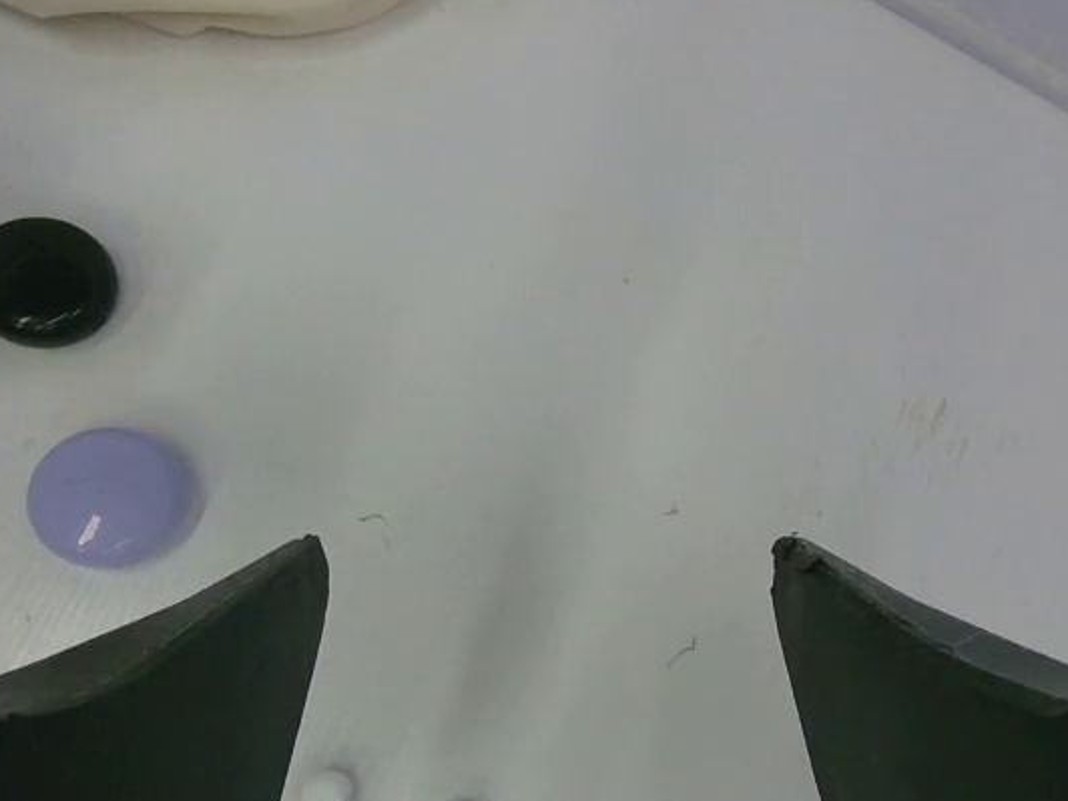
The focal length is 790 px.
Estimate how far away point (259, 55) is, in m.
0.34
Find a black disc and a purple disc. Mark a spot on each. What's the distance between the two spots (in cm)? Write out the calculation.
Black disc: at (39, 280), depth ≈ 27.7 cm
Purple disc: at (109, 492), depth ≈ 26.3 cm
Gap across the image ≈ 8.2 cm
Depth gap = 27.7 - 26.3 = 1.4 cm
Straight-line distance = √(gap across the image² + depth gap²) = √(8.2² + 1.4²) = 8.3 cm
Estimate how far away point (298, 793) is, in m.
0.27
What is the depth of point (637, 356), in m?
0.35
